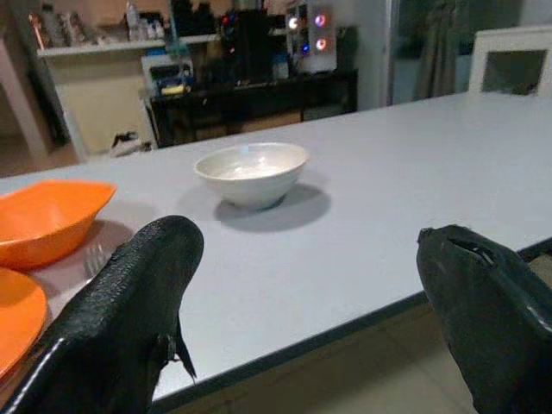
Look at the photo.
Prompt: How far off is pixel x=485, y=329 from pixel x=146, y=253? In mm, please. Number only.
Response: 71

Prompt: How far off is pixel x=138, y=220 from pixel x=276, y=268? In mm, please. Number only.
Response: 220

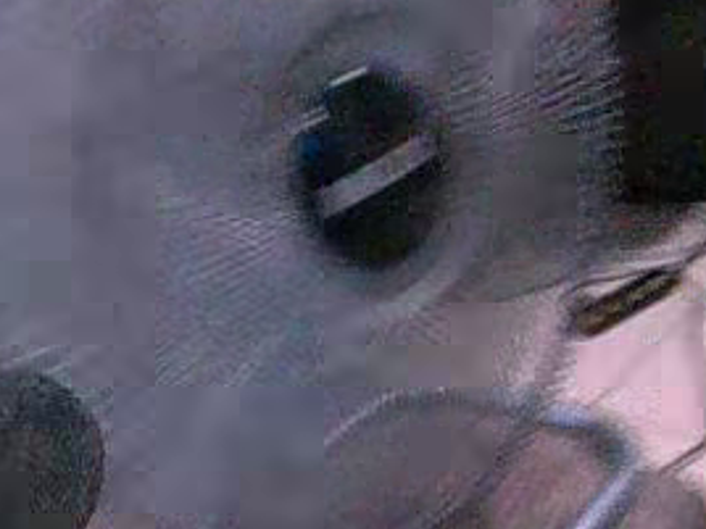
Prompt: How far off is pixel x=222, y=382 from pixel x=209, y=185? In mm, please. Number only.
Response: 87

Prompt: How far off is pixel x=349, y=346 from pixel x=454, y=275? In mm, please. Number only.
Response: 66

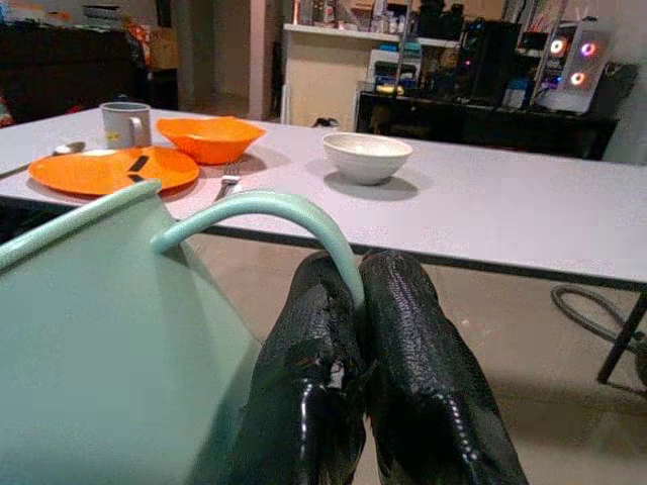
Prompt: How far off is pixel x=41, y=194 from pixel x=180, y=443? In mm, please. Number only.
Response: 570

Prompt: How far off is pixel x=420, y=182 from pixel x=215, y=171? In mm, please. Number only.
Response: 344

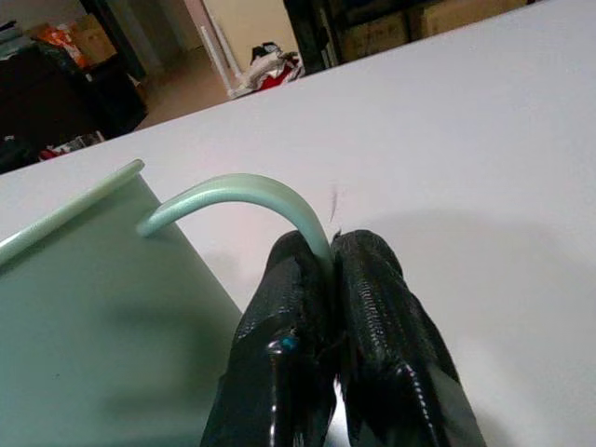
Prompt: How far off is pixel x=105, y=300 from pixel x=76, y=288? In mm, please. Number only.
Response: 7

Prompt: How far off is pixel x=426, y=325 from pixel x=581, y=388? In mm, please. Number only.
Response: 81

